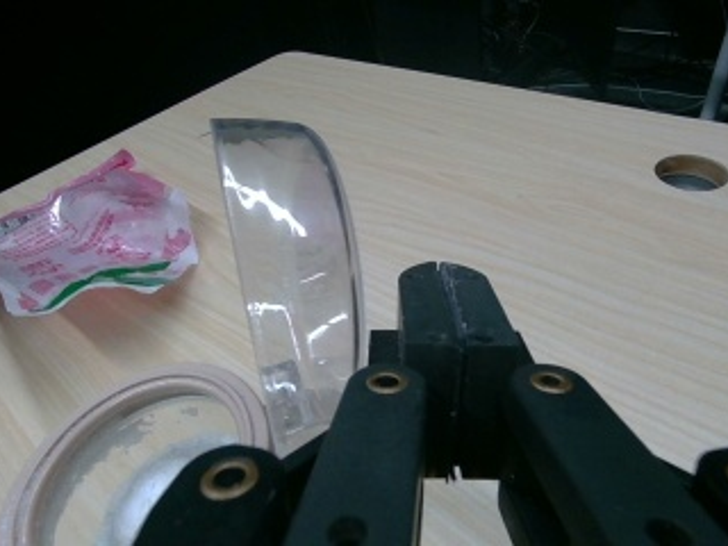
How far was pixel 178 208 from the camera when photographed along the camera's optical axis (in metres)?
0.385

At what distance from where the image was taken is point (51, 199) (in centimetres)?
39.5

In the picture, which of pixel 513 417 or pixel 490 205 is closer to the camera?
pixel 513 417

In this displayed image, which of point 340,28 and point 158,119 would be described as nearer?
point 158,119

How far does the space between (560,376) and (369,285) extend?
25.4cm

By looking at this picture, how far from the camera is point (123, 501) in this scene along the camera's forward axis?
0.176 metres

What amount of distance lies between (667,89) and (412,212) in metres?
1.761

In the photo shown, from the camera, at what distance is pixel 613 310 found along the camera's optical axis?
273mm

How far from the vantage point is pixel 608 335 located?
0.262 meters

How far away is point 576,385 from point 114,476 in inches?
6.58

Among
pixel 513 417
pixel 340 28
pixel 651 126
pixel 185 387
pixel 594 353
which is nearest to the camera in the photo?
pixel 513 417

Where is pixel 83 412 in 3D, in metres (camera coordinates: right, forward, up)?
(-0.092, 0.169, -0.046)

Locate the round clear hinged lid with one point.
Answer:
[294, 296]

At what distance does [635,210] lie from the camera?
1.089 ft

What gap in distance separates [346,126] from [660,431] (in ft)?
1.268

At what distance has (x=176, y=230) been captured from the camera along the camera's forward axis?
0.364 m

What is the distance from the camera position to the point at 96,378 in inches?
12.17

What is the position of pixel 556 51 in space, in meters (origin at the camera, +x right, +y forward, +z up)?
(0.726, 1.813, 0.837)
